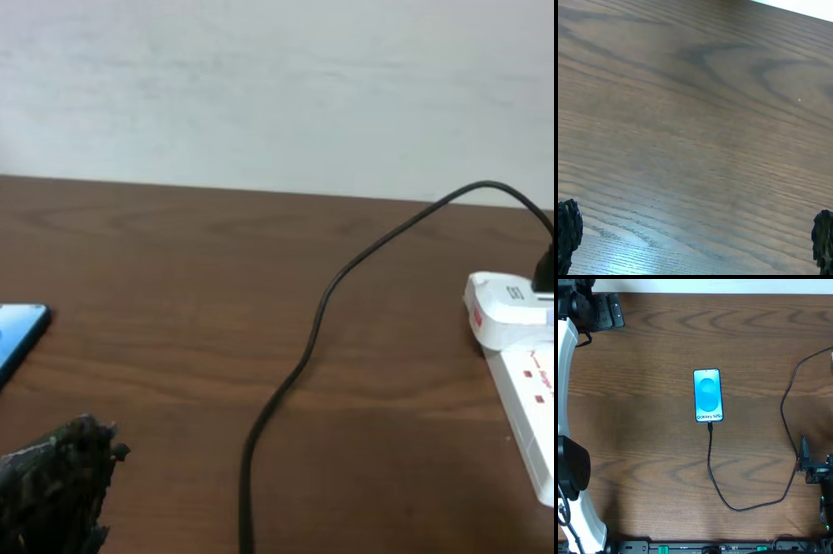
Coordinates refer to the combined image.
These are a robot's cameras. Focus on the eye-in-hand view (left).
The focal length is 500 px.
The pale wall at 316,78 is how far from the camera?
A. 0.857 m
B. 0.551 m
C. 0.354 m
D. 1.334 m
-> B
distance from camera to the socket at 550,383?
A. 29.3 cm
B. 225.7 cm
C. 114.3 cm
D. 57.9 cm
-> A
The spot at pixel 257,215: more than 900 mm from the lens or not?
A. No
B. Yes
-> A
